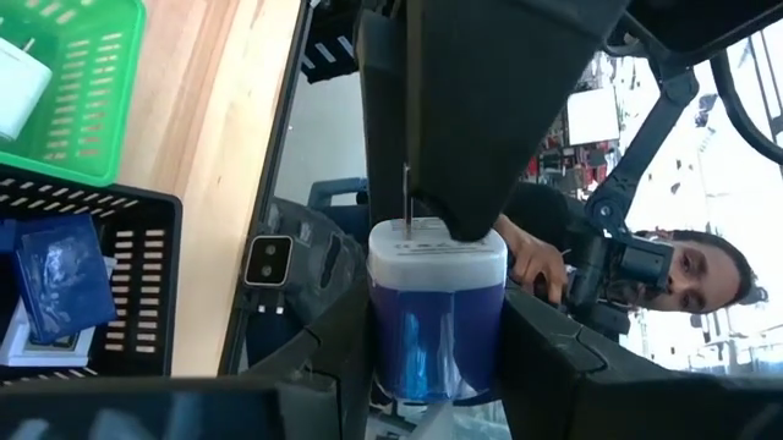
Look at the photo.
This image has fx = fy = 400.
the blue packet overall length ... 6.2 centimeters.
Euclidean distance the black tray at (x=135, y=232) to the blue packet at (x=61, y=275) ... 4.8 centimeters.
the blue packet camera distance ... 20.1 centimeters.
